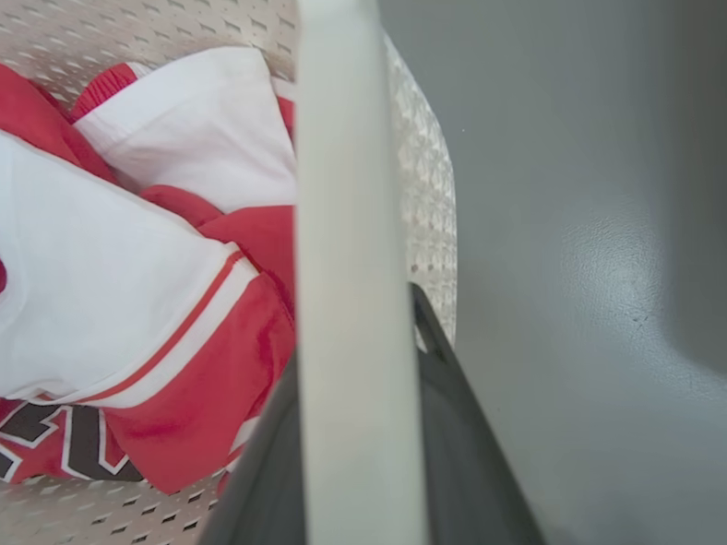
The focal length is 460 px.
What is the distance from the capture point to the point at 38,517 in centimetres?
18.7

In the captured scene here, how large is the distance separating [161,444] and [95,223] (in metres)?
0.081

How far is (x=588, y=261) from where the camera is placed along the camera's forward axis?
369mm

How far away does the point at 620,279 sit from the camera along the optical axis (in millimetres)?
361

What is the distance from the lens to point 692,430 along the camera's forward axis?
0.343 meters

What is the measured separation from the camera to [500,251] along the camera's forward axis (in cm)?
39.3

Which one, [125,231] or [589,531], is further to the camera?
[589,531]

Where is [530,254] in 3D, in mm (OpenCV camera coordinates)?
(141, -16, 385)

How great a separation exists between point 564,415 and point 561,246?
13.8 centimetres

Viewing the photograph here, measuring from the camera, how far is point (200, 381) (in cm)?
15.6

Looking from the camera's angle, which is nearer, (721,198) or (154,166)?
(154,166)

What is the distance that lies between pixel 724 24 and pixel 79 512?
514 millimetres

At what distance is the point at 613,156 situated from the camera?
362mm

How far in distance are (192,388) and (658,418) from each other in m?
0.353

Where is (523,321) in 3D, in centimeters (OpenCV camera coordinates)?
(13.5, 4.1, 38.5)

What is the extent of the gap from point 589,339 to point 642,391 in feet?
0.176

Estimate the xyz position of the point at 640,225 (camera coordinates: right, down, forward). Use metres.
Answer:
(0.218, -0.037, 0.355)

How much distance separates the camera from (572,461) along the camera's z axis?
0.370m

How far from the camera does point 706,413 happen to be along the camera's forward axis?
340 millimetres

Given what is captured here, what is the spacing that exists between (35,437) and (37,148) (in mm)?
121
